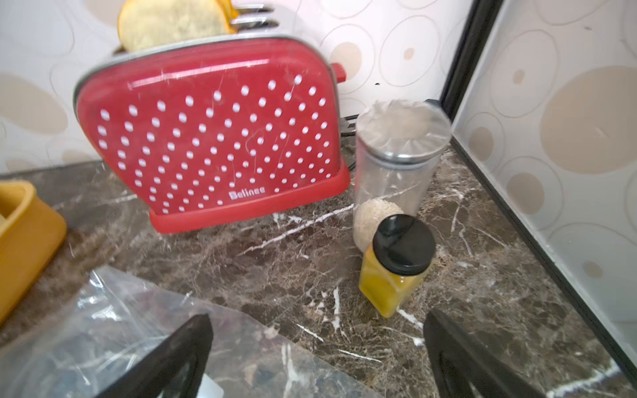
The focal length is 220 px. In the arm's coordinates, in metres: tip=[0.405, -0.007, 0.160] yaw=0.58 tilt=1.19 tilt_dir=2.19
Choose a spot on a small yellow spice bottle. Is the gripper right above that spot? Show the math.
Small yellow spice bottle: at (396, 268)
Where the gripper would land: (332, 370)
Offset right in the picture ~ 0.050 m
Offset up in the picture ~ 0.045 m
Picture right, in the arm's axes = (cos(yaw), sin(yaw)) = (cos(0.58), sin(0.58)) = (0.836, 0.548)
Picture up, in the arm's axes = (-sin(yaw), cos(yaw)) = (-0.548, 0.836)
Move = offset right * picture right + offset up * picture up = 0.050 * (0.836, 0.548) + 0.045 * (-0.548, 0.836) = (0.017, 0.065) m
New position = tip + move = (0.405, -0.007) + (0.017, 0.065) = (0.422, 0.058) m
Distance to move = sqrt(0.017**2 + 0.065**2) = 0.067 m
Lined up (within 0.02 m)? 0.067 >= 0.02, so no
